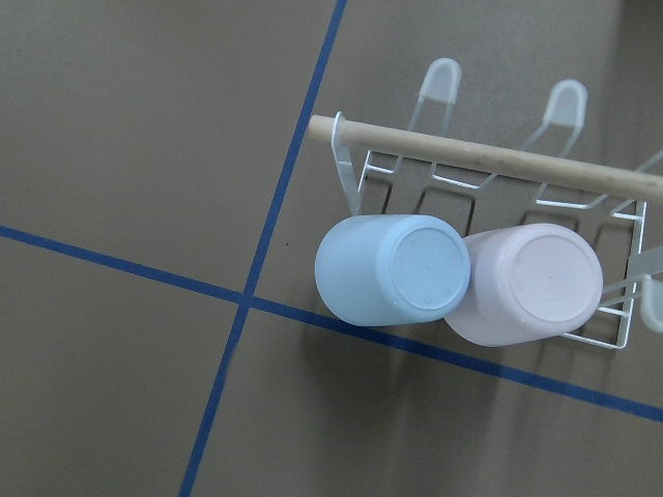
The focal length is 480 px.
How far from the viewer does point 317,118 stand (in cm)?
25.7

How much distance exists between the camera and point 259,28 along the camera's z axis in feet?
1.552

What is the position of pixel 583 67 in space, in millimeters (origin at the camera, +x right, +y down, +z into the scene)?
(223, -159, 425)

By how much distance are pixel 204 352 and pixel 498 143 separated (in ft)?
1.033

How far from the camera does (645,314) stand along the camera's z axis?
9.19 inches

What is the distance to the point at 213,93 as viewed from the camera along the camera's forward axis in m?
0.465

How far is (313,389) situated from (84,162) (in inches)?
12.25

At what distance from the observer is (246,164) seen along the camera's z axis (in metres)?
0.446

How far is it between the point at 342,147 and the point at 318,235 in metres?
0.168

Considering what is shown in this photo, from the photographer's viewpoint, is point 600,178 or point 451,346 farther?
point 451,346

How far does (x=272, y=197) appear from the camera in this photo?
0.436 metres

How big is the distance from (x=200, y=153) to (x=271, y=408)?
0.241 meters

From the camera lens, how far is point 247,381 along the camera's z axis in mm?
405

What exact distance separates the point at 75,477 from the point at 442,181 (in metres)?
0.406

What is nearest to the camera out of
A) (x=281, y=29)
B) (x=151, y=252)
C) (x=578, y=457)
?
(x=578, y=457)

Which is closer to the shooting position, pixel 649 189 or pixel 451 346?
pixel 649 189

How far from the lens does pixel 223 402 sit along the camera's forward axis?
0.404 metres

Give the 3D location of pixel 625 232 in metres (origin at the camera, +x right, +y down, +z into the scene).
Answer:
(0.240, -0.012, 0.392)

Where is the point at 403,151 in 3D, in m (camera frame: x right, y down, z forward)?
(0.037, -0.050, 0.249)

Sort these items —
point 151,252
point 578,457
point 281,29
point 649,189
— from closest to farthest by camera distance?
point 649,189 < point 578,457 < point 151,252 < point 281,29

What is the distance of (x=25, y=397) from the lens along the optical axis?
427 mm

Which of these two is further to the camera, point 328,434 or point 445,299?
point 328,434

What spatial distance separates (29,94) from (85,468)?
37.0 centimetres
